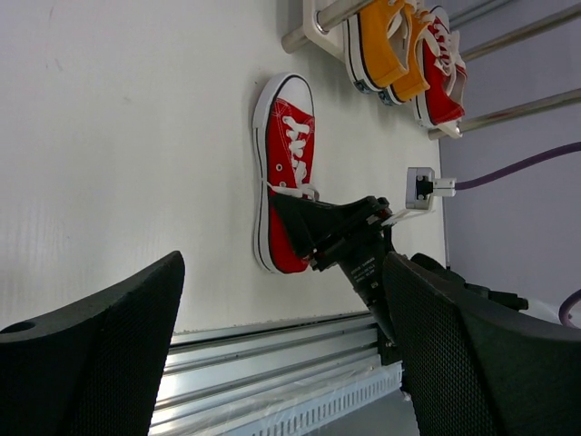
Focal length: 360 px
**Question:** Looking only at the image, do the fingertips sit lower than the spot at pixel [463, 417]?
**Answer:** No.

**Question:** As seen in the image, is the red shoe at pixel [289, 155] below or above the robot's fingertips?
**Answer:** The red shoe at pixel [289, 155] appears above the robot's fingertips in the image.

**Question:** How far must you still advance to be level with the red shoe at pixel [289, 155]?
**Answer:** I'd say 23.9cm.

